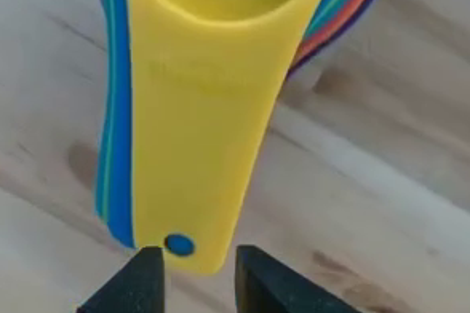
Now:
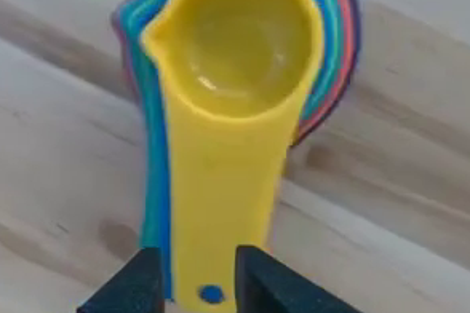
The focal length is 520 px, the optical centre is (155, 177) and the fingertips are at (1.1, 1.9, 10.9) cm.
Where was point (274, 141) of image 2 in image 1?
[270, 58]
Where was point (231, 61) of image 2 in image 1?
out of view
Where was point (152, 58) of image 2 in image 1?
out of view
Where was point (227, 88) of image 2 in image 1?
out of view
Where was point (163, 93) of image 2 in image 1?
out of view
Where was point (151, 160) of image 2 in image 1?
[109, 73]
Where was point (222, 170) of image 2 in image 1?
[199, 93]
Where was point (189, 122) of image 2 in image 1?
[160, 24]
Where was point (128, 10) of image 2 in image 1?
out of view
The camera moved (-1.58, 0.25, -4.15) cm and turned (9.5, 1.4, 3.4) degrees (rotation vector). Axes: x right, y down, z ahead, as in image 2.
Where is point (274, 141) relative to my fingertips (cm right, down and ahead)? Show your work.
Match in image 1: (270, 58)
Lens distortion: small
Without the rotation = (270, 58) rotated by (-9.5, -1.4, -3.4) degrees = (250, 141)
Shift in x = 250 - 274 = -24 px
Pixels from centre = 250 - 155 = 95 px
Depth = (focal length * move right - pixels from centre * move ahead) / shift = (520 * (-1.58) - 95 * (-4.15)) / (-24) = (-821.6 - (-394.25)) / (-24) = -427.35 / (-24) = 17.8 cm
Right of the camera = (x - centre x) * depth / focal length = (274 - 155) * 17.8 / 520 = 4.1 cm
Down from the camera = (y - centre y) * depth / focal length = (141 - 177) * 17.8 / 520 = -1.2 cm
Offset = (right, down, depth) - fingertips = (4.1, -1.2, 17.8) - (1.1, 1.9, 10.9) = (3.0, -3.1, 6.9) cm
Would closing now pinch that exact spot? no
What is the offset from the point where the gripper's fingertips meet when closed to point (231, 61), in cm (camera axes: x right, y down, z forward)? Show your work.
Match in image 1: out of view, so can't triangulate
Depth by eye ~ 18.4 cm
Right of the camera = (x - centre x) * depth / focal length = (231 - 155) * 18.4 / 520 = 2.7 cm
Down from the camera = (y - centre y) * depth / focal length = (61 - 177) * 18.4 / 520 = -4.1 cm
Offset = (right, down, depth) - fingertips = (2.7, -4.1, 18.4) - (1.1, 1.9, 10.9) = (1.6, -6.0, 7.5) cm
Would closing now pinch that exact spot? no
